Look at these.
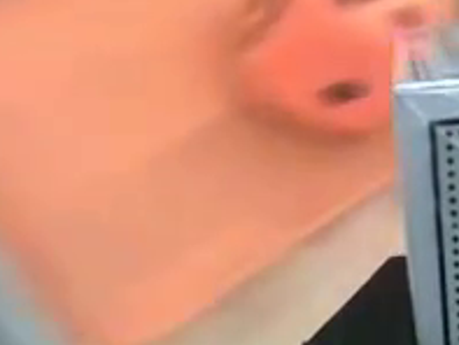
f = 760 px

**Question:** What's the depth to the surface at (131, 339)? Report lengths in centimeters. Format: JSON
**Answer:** {"result_cm": 31.3}

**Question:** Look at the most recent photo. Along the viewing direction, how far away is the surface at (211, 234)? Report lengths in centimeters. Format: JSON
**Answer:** {"result_cm": 34.7}

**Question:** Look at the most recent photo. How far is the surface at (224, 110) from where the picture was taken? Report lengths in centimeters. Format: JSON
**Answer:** {"result_cm": 38.0}

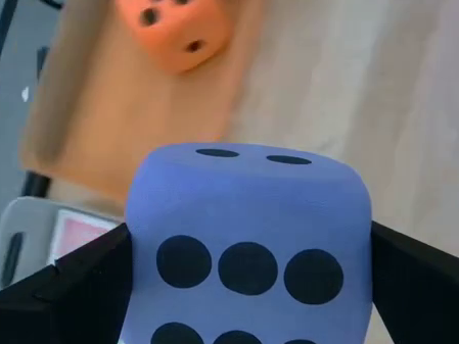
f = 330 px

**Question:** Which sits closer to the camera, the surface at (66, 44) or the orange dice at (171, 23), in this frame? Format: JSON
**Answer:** {"result": "orange dice at (171, 23)"}

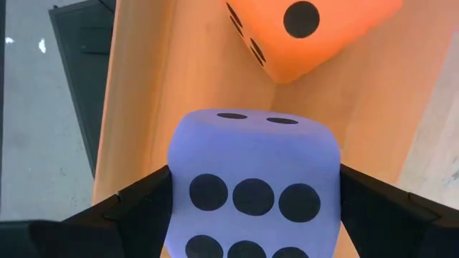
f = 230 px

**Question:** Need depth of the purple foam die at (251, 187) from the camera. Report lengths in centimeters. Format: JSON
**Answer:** {"result_cm": 8.9}

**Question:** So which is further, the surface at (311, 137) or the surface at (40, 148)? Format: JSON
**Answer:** {"result": "surface at (40, 148)"}

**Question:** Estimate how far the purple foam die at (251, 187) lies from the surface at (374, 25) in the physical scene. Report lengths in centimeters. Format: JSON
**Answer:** {"result_cm": 9.8}

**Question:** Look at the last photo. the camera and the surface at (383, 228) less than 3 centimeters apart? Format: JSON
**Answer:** {"result": false}

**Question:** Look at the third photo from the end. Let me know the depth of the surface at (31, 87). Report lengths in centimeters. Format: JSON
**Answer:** {"result_cm": 34.6}

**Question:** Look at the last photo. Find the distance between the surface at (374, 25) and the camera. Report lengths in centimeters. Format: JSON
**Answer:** {"result_cm": 11.1}

